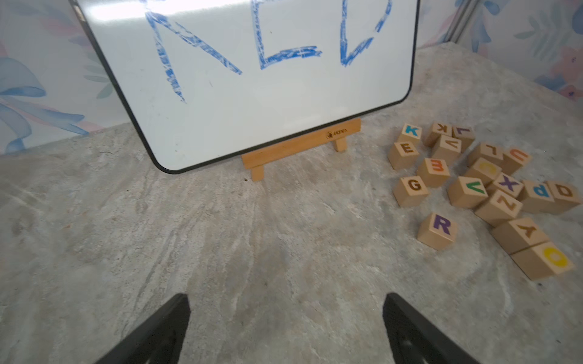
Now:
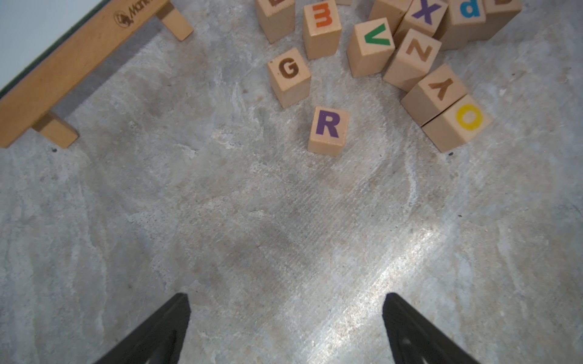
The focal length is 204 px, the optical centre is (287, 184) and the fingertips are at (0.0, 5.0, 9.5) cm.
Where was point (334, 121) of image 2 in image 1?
[446, 224]
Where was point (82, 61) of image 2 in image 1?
[303, 145]
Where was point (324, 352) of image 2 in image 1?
out of view
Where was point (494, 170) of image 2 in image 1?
out of view
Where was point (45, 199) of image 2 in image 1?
[230, 204]
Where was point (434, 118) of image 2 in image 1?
[524, 249]
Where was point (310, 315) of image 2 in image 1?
out of view
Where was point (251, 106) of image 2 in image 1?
[377, 198]
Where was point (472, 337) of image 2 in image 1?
out of view
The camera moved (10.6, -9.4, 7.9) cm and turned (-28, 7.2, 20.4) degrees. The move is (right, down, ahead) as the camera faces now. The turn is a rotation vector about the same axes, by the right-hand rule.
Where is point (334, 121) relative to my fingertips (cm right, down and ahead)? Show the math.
Match in image 1: (446, 224)
Lens distortion: small
Without the rotation = (446, 224) rotated by (28, -7.2, -20.4) degrees = (406, 70)
Shift in x = 406 - 334 = 72 px
Pixels from centre = 406 - 287 = 119 px
Depth = (focal length · move right - pixels from centre · move ahead) / shift = (204 · 10.6 - 119 · 7.9) / 72 = (2162.4 - 940.1) / 72 = 1222.3 / 72 = 17.0 cm
Right of the camera ≈ 3.9 cm
Down from the camera ≈ -4.9 cm
From the fingertips = (right, down, depth) - fingertips = (3.9, -4.9, 17.0) - (0.0, 5.0, 9.5) = (3.9, -9.9, 7.5) cm
Between the fingers? no
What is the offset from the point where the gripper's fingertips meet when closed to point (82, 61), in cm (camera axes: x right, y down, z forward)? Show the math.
Match in image 1: (303, 145)
Lens distortion: small
Without the rotation = (303, 145) rotated by (28, -7.2, -20.4) degrees = (239, 23)
Shift in x = 239 - 82 = 157 px
Pixels from centre = 239 - 287 = -48 px
Depth = (focal length · move right - pixels from centre · move ahead) / shift = (204 · 10.6 - (-48) · 7.9) / 157 = (2162.4 - (-379.2)) / 157 = 2541.6 / 157 = 16.2 cm
Right of the camera ≈ -16.3 cm
Down from the camera ≈ -9.2 cm
From the fingertips = (right, down, depth) - fingertips = (-16.3, -9.2, 16.2) - (0.0, 5.0, 9.5) = (-16.3, -14.2, 6.7) cm
Between the fingers? no
